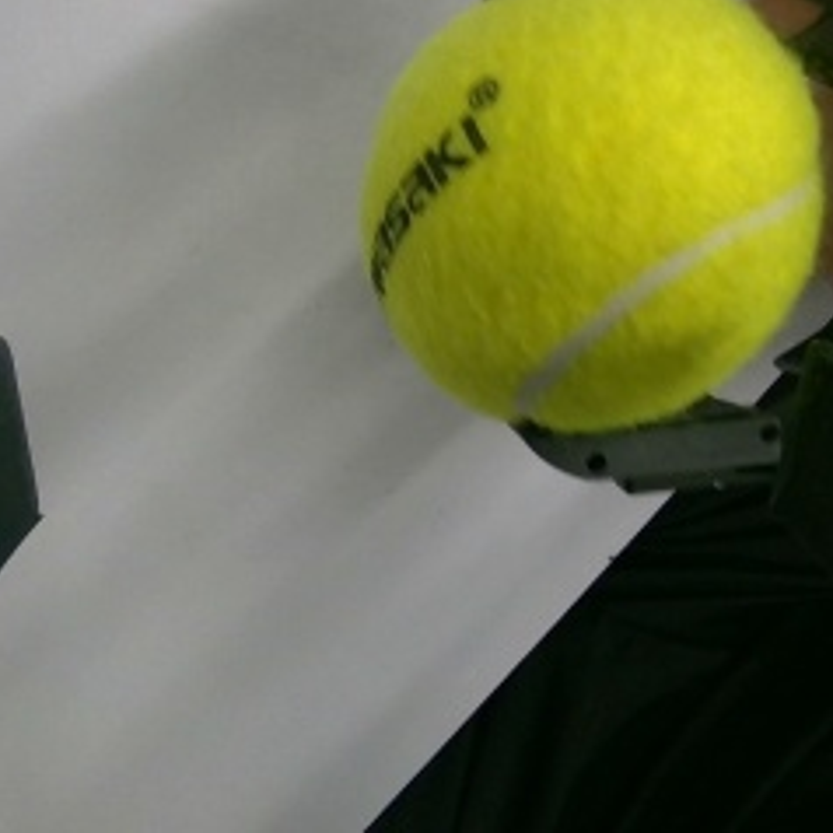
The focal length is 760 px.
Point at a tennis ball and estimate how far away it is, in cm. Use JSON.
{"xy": [596, 197], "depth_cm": 8.7}
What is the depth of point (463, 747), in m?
0.27
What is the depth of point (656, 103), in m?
0.09
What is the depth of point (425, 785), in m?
0.27
